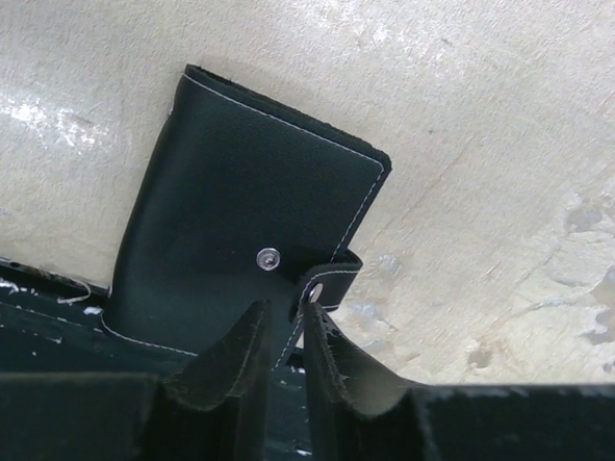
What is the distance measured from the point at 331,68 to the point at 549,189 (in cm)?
10.5

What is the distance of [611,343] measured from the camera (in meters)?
0.230

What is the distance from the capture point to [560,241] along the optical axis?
20.1cm

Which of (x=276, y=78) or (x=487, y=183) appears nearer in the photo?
(x=276, y=78)

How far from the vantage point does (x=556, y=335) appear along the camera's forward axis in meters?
0.223

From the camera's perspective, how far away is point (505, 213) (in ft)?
0.629

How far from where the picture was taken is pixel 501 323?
0.215 m

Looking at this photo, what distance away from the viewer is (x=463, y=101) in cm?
17.0

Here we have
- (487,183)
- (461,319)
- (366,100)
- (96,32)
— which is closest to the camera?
(96,32)

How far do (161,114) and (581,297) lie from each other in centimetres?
20.2

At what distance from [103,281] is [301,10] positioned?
0.126 metres

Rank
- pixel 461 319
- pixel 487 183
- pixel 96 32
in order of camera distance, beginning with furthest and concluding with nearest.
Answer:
pixel 461 319
pixel 487 183
pixel 96 32

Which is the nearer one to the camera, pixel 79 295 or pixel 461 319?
pixel 79 295

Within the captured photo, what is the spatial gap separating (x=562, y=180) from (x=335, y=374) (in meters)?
0.152

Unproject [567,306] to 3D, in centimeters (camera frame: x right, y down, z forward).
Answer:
(12.3, 3.6, 21.7)

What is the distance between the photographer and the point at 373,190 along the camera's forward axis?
16.4 centimetres

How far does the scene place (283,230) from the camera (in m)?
0.163

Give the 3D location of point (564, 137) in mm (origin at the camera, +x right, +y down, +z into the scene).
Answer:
(101, -37, 181)

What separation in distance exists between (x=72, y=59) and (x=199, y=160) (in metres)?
0.053

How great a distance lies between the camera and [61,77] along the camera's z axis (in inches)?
5.79

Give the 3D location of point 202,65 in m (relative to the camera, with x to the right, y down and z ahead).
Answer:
(-0.036, -0.056, 0.152)
